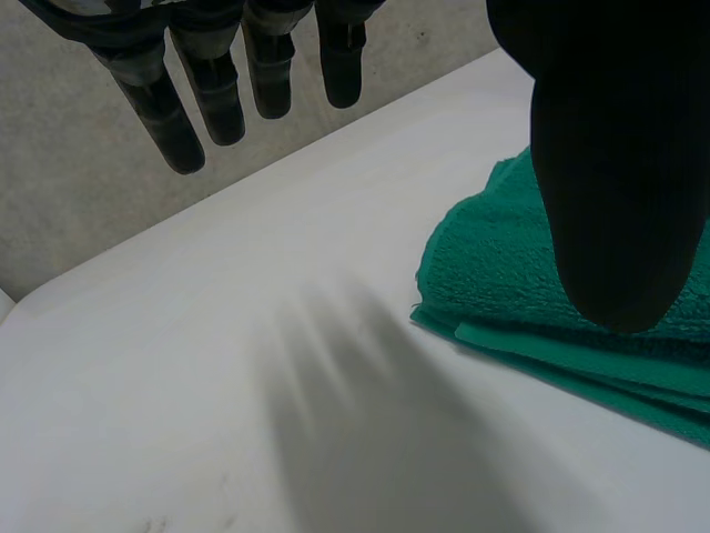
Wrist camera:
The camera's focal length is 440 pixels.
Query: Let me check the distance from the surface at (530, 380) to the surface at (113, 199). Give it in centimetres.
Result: That's roughly 67.4 cm.
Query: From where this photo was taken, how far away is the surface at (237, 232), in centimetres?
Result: Somewhere near 50.8 cm.
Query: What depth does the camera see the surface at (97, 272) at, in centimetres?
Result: Close to 60.7 cm.
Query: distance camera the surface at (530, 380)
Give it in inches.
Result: Close to 7.7 in.
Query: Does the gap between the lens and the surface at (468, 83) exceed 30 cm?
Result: Yes
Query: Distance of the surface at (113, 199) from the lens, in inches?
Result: Somewhere near 26.3 in.
